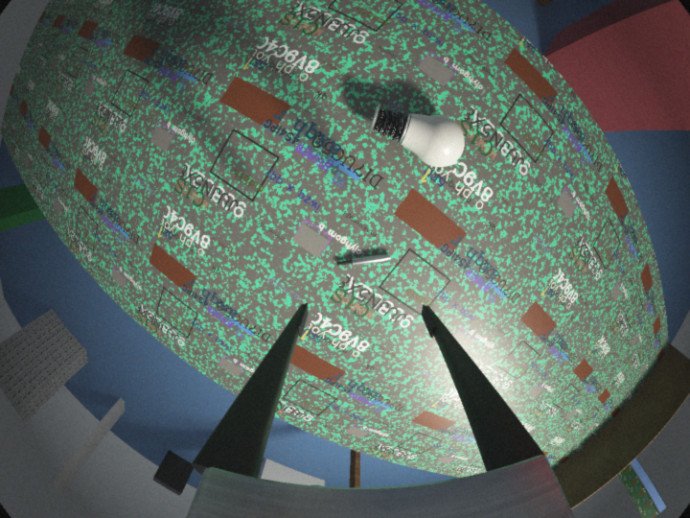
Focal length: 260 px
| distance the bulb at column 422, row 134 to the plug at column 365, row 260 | 11.5 centimetres. |
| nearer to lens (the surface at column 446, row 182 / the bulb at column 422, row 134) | The bulb at column 422, row 134. |
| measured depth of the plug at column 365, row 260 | 22.9 centimetres. |
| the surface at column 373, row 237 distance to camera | 22.9 centimetres. |
